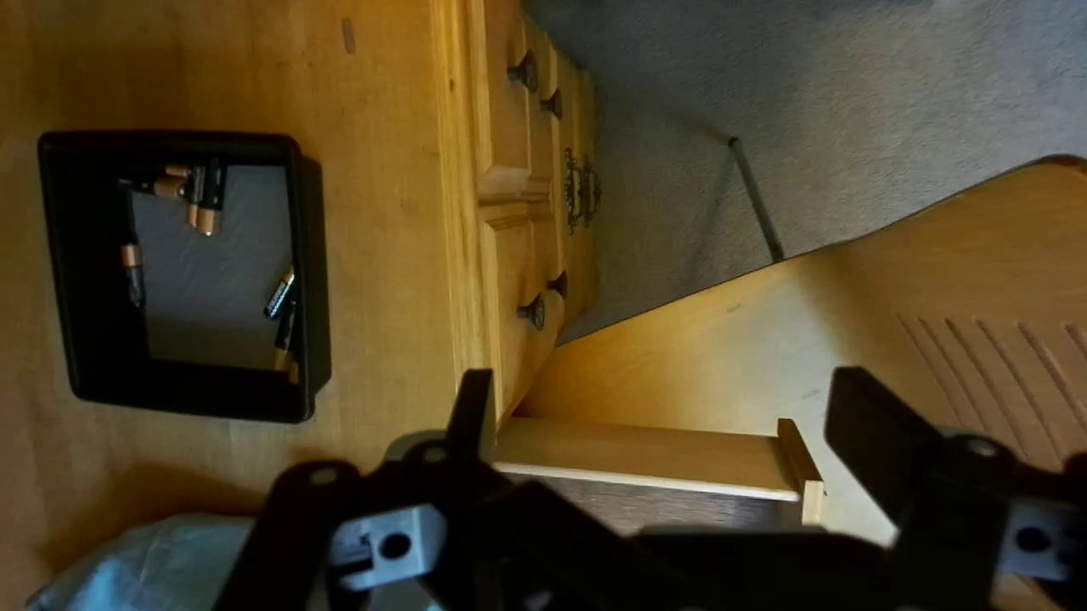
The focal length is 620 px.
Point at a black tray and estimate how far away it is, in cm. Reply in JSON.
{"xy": [309, 254], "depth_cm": 37.5}
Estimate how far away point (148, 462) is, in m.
0.473
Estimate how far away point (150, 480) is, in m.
0.476
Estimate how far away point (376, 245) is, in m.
0.400
